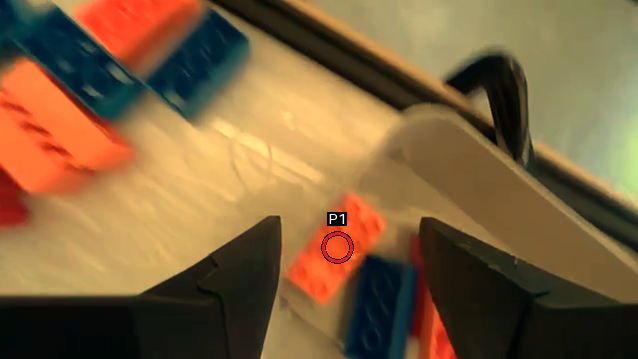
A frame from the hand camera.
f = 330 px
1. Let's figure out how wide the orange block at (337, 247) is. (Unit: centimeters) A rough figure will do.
3
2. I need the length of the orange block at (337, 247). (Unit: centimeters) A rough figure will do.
6
